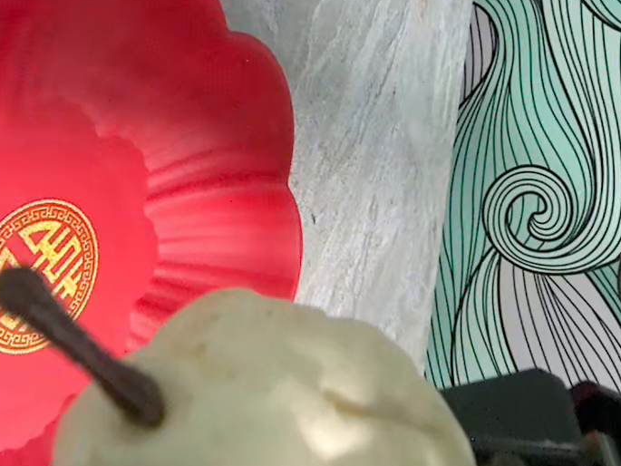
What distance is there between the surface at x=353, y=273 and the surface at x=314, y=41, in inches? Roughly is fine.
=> 8 in
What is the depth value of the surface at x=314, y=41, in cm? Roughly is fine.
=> 40 cm
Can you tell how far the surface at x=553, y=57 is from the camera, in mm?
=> 704 mm
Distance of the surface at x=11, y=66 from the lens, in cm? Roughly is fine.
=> 21 cm
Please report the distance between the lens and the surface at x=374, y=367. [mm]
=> 91 mm
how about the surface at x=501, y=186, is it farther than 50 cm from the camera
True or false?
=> true
